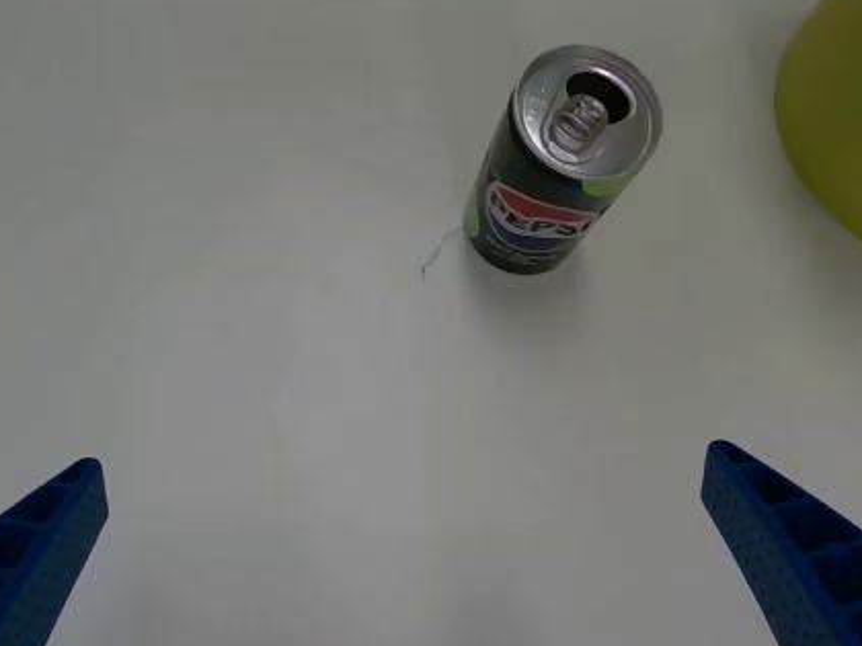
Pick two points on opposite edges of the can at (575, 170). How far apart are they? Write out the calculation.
Real size ≈ 4.6 cm
Edge pixels: (498, 132), (619, 192)
Apparent size = √((619 − 498)² + (192 − 132)²) = 135 px
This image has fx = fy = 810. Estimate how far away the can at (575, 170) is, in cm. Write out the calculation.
Depth = focal length × real size / apparent size = 810 × 4.6 / 135 = 27.6 cm
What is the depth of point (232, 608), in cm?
29.4
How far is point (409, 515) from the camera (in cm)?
31.3
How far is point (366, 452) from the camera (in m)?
0.32
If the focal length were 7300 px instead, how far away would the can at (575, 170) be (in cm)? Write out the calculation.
Depth = focal length × real size / apparent size = 7300 × 4.6 / 135 = 248.7 cm
